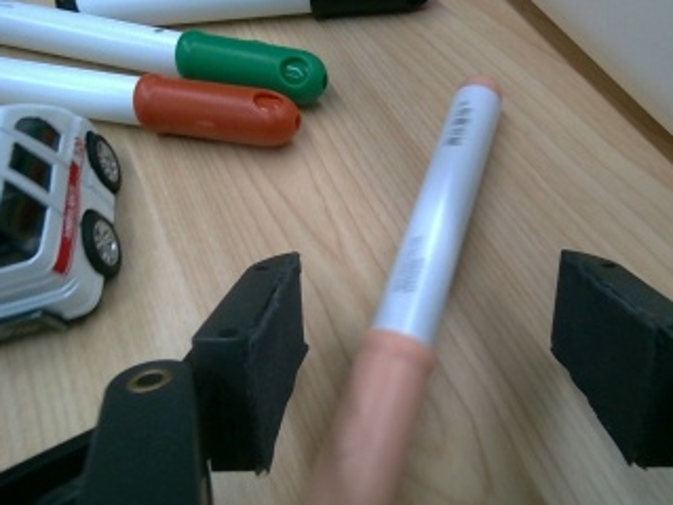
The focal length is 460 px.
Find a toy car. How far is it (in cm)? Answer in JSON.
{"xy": [20, 246], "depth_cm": 9.2}
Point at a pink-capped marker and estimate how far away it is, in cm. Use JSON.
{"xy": [439, 235], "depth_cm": 11.0}
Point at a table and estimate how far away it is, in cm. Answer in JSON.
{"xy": [579, 176], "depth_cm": 13.7}
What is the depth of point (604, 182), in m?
0.136
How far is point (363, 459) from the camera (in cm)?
8.7
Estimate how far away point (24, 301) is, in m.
0.099
